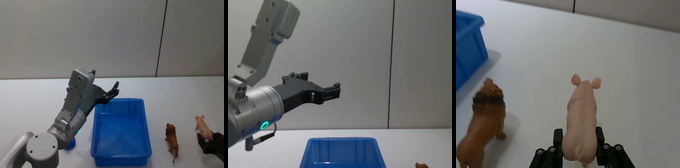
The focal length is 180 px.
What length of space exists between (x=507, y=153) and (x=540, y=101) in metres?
0.083

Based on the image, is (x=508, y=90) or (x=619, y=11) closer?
(x=508, y=90)

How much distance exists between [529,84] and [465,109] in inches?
3.72

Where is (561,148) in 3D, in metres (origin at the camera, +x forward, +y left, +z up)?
(0.149, 0.005, -0.056)

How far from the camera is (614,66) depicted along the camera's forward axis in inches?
12.65

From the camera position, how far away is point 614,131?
228 mm

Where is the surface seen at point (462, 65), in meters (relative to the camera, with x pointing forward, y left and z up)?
(0.256, 0.152, 0.026)

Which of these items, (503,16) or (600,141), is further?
(503,16)

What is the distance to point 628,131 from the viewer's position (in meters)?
0.228

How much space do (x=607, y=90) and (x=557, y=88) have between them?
3.18 inches

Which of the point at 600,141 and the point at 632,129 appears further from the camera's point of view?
the point at 632,129

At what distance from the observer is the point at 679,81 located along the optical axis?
11.93 inches

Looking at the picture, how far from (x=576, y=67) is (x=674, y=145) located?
189mm

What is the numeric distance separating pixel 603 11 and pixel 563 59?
8.23 inches

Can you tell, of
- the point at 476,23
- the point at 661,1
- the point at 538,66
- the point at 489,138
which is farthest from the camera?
the point at 661,1

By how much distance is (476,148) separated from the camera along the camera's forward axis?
0.158 m

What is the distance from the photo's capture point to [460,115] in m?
0.232

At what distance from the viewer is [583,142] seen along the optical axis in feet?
0.478

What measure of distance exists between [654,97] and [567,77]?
0.469ft

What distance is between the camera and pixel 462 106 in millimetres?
242

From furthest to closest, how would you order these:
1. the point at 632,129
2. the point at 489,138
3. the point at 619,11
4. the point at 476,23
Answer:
the point at 619,11 → the point at 476,23 → the point at 632,129 → the point at 489,138

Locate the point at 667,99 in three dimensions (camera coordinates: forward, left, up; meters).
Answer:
(0.271, -0.158, -0.025)

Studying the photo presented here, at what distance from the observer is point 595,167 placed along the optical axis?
7.64 inches
